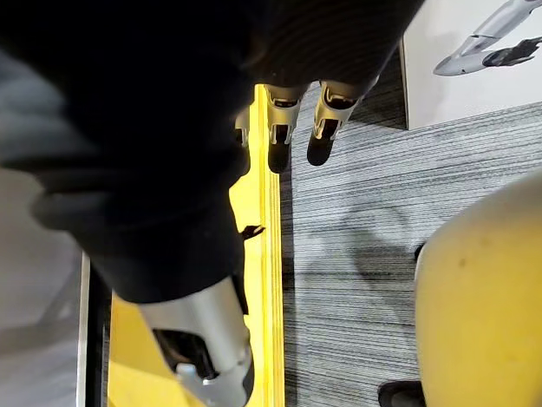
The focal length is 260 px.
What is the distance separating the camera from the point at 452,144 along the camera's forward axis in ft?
1.67

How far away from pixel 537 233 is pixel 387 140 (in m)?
0.51

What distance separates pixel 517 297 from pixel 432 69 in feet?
1.09

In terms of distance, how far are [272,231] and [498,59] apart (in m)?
0.39

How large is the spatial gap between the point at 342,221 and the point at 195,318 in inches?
21.99

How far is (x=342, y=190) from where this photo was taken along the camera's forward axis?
1.983 ft

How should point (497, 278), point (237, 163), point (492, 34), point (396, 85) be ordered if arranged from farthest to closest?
point (396, 85) → point (492, 34) → point (497, 278) → point (237, 163)

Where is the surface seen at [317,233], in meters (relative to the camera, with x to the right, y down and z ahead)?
(0.112, 0.073, 0.621)

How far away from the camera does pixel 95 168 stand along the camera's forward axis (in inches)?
1.96

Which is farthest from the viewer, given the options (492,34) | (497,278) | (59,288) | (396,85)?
(59,288)

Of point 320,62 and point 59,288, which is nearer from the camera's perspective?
point 320,62

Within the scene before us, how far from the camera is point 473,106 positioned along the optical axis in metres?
0.44

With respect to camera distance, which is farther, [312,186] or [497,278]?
[312,186]

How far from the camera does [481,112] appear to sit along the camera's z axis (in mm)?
458

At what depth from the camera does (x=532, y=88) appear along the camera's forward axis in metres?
0.39

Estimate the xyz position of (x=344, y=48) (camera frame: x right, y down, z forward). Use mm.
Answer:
(18, -39, 67)

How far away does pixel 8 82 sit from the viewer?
0.04 m

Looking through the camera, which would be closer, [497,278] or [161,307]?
[161,307]

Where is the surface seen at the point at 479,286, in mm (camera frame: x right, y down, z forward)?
(93, 37, 116)

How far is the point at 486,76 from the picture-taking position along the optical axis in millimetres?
357

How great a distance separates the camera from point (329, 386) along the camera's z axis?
568 millimetres

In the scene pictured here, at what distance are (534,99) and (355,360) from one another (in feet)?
1.88

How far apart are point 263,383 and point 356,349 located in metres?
0.23
